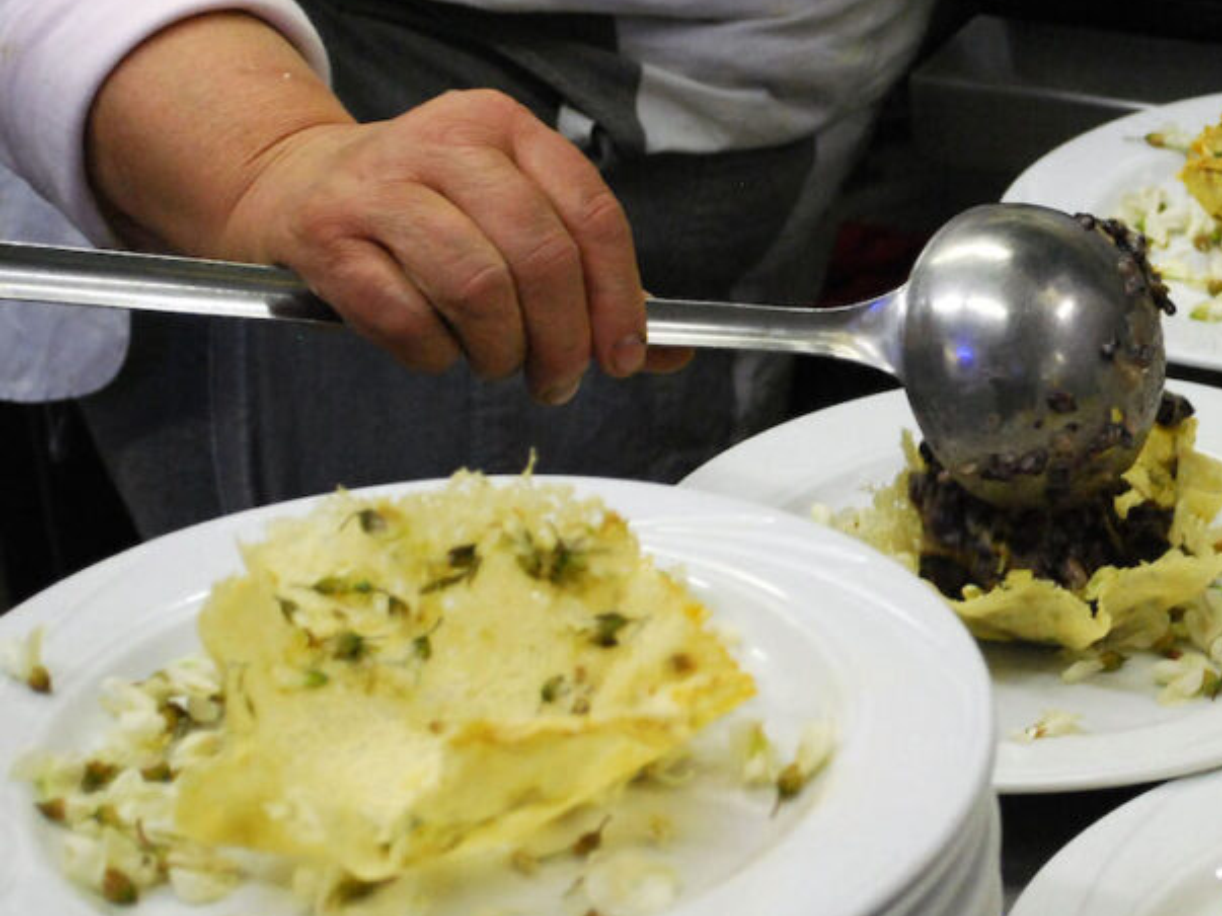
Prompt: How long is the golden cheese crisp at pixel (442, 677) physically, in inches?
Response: My estimate is 5.8 in.

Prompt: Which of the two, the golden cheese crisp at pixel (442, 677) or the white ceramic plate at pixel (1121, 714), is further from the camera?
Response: My answer is the white ceramic plate.

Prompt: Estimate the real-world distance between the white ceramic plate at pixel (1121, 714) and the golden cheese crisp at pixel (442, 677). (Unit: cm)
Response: roughly 30.6 cm

